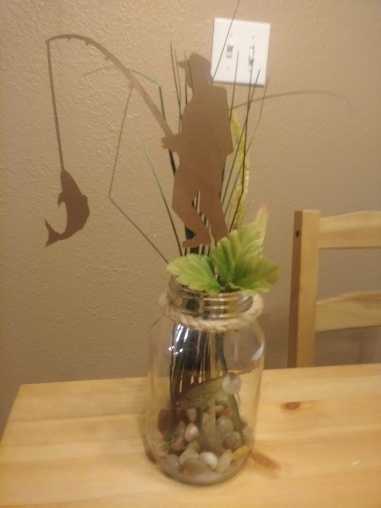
gripper opening for the chair post at (303, 289) (m) = 0.041
the glass jar at (203, 383) major axis length (m) = 0.234
the glass jar at (203, 383) breadth (m) = 0.137
the white switch plate at (246, 47) breadth (m) = 0.109
width (the rock pile in jar at (203, 443)) (m) = 0.122
shallower of the white switch plate at (246, 47) and the rock pile in jar at (203, 443) = rock pile in jar
camera range to the rope twine around jar at (213, 322) (m) = 0.742
